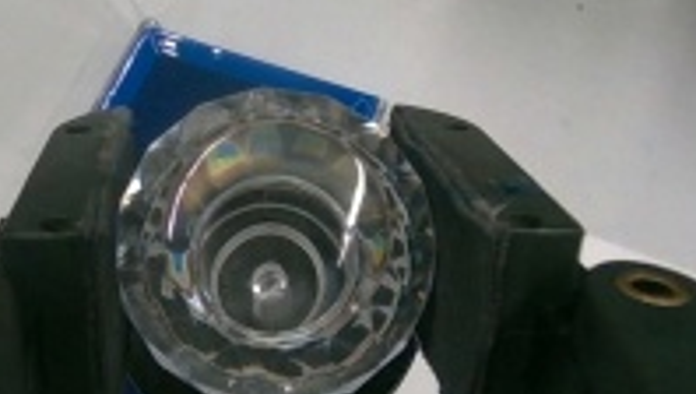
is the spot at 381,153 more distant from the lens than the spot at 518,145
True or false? False.
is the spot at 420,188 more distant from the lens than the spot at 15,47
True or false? False.
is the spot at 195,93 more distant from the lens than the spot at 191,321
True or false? True.
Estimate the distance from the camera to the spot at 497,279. ~3 inches.
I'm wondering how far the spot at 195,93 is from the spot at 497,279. ~7 inches.
